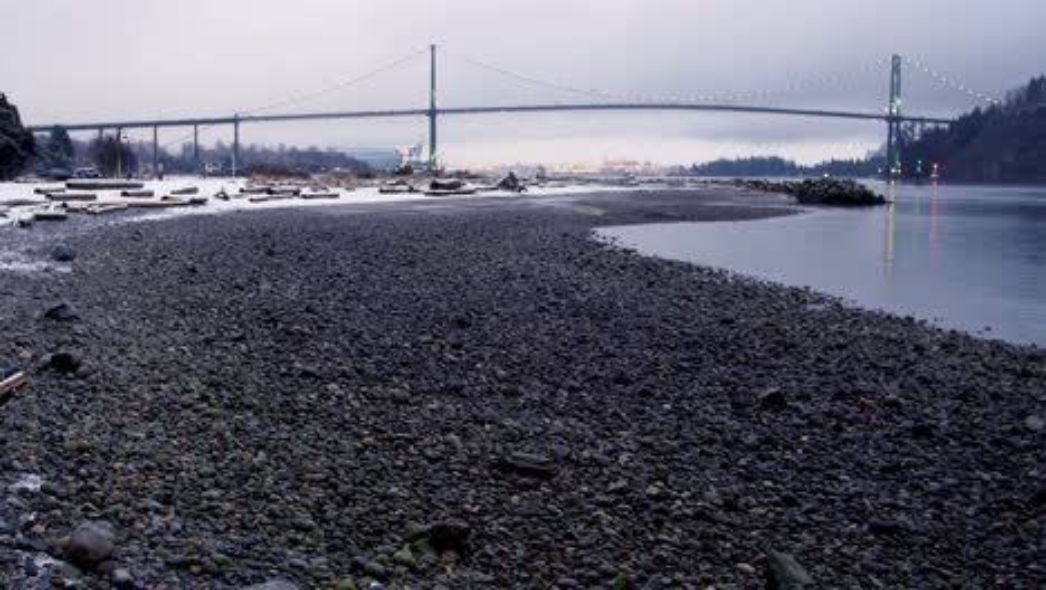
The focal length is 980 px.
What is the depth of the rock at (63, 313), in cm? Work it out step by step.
Endpoints: (42, 316), (78, 315)
Actual size ≈ 23.5 cm
Size in pixels = √((78 - 42)² + (316 - 315)²) = 36 px
Distance = focal length × actual size / size in pixels = 980 × 23.5 / 36 = 639.7 cm
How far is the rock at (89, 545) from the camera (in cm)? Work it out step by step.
Endpoints: (63, 545), (116, 545)
Actual size ≈ 14.8 cm
Size in pixels = 116 - 63 = 53 px
Distance = focal length × actual size / size in pixels = 980 × 14.8 / 53 = 273.7 cm
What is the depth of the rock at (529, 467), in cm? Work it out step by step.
Endpoints: (493, 462), (557, 470)
Actual size ≈ 27.1 cm
Size in pixels = √((557 - 493)² + (470 - 462)²) = 64 px
Distance = focal length × actual size / size in pixels = 980 × 27.1 / 64 = 415.0 cm
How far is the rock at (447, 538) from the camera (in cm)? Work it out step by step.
Endpoints: (428, 536), (471, 536)
Actual size ≈ 14.3 cm
Size in pixels = 471 - 428 = 43 px
Distance = focal length × actual size / size in pixels = 980 × 14.3 / 43 = 325.9 cm
